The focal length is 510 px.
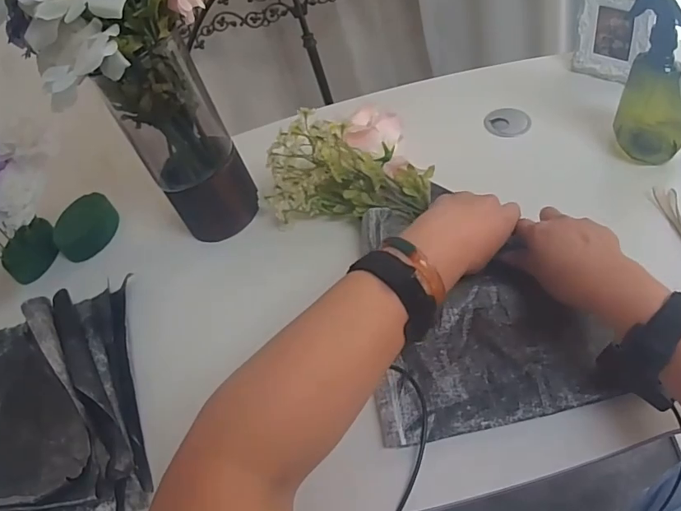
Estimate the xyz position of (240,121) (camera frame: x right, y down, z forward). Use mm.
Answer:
(-279, -372, 1354)

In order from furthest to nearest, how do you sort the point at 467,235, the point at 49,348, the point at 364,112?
the point at 364,112 > the point at 49,348 > the point at 467,235

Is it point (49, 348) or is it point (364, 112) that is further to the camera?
point (364, 112)

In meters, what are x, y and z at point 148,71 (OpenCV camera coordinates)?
(-0.177, -0.169, 0.417)

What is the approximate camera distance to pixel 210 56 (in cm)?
115.8

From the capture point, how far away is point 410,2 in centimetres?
147.0

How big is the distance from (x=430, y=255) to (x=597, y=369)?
0.165 metres

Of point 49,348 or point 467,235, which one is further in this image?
point 49,348

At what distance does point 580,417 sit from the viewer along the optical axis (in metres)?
0.348

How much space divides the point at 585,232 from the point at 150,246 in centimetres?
51.4

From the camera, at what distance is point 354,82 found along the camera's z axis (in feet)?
4.530

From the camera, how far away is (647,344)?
10.85 inches

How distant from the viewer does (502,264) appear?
1.399 feet

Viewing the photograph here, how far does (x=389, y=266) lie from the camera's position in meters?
0.328

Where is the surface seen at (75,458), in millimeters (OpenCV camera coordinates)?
(-263, 189, 413)

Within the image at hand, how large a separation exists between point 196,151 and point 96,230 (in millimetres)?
222

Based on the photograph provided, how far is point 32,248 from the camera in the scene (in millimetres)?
627

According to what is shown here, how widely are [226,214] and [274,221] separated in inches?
2.17

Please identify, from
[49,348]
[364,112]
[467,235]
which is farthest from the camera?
[364,112]

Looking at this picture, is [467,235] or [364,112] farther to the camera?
[364,112]

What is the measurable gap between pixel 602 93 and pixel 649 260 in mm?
269

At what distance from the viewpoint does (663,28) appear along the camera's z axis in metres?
0.386

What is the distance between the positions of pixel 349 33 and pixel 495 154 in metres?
0.944
